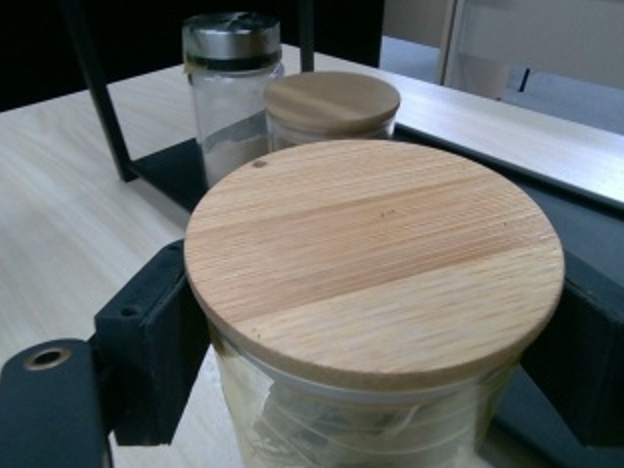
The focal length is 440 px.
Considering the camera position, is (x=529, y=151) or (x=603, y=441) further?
(x=529, y=151)

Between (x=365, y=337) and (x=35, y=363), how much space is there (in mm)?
51

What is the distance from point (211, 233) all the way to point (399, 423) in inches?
1.88

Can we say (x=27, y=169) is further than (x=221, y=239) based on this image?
Yes

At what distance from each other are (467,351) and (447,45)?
6.043 feet

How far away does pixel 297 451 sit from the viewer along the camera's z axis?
7.8 cm

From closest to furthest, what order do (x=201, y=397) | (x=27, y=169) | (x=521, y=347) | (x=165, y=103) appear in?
(x=521, y=347)
(x=201, y=397)
(x=27, y=169)
(x=165, y=103)

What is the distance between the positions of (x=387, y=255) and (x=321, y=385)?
0.090ft

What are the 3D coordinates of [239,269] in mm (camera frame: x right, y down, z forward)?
(-13, 6, 77)

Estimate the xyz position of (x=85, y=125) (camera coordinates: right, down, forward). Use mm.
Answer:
(-245, -118, 470)

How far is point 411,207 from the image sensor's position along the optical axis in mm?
91

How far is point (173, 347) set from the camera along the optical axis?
0.258 feet

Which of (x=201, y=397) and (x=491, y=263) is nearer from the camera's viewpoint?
(x=491, y=263)

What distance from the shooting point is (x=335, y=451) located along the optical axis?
2.94 inches

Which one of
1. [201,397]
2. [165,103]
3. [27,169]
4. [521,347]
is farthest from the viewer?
[165,103]

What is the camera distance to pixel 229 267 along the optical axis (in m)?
0.077

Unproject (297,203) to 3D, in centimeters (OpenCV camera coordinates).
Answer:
(-0.3, -0.7, 9.3)

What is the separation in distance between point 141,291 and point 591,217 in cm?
37.4

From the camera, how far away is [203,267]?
0.253 ft

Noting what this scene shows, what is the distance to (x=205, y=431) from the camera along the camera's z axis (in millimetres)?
202

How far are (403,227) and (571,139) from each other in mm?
489

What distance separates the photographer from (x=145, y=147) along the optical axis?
44.6cm

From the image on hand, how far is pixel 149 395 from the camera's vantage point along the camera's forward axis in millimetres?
74
